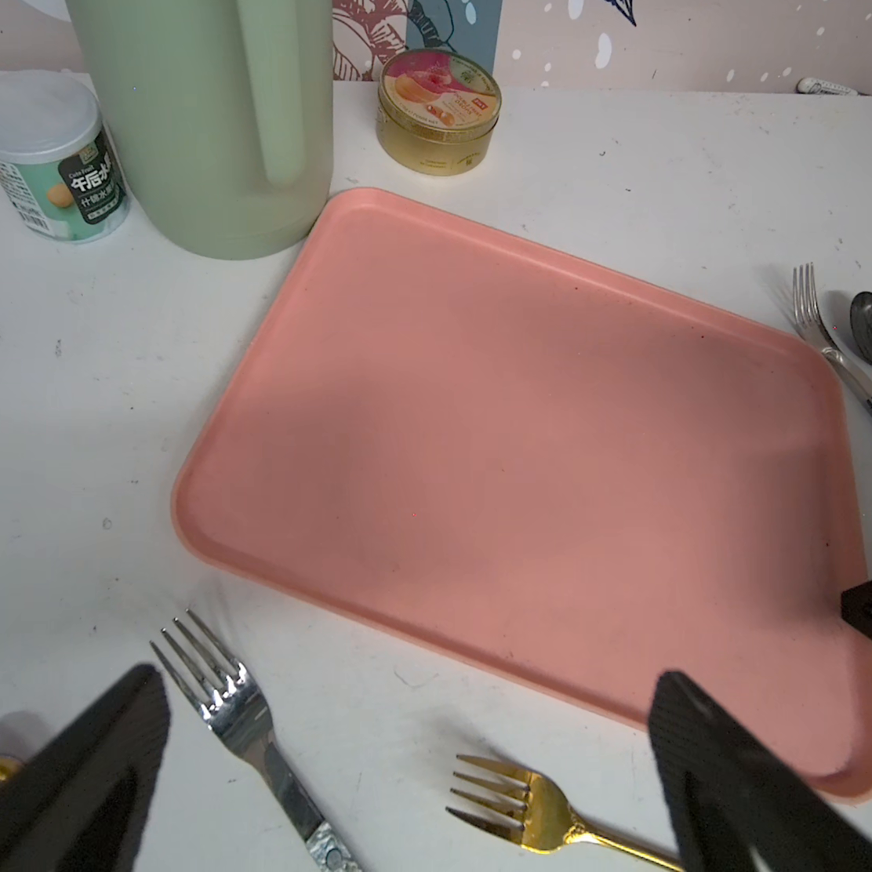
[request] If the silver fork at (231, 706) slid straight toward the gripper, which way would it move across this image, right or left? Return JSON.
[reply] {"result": "right"}
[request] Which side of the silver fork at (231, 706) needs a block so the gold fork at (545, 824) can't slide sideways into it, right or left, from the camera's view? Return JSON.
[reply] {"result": "right"}
